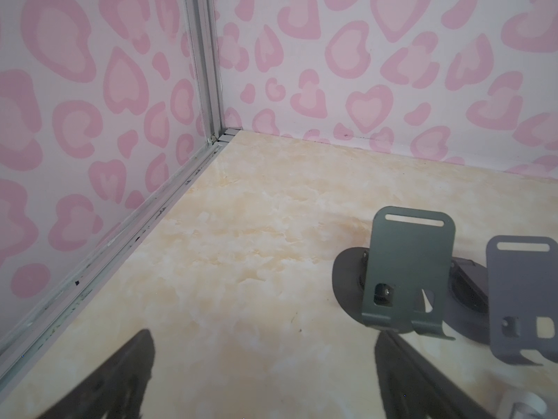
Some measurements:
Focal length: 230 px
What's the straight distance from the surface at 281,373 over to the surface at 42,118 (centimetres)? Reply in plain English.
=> Approximately 31.0 centimeters.
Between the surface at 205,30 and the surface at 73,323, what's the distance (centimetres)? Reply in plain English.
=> They're about 42.4 centimeters apart.
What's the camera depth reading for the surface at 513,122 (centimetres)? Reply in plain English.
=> Roughly 37.6 centimeters from the viewpoint.
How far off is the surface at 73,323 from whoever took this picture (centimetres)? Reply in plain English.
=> The depth is 18.8 centimeters.
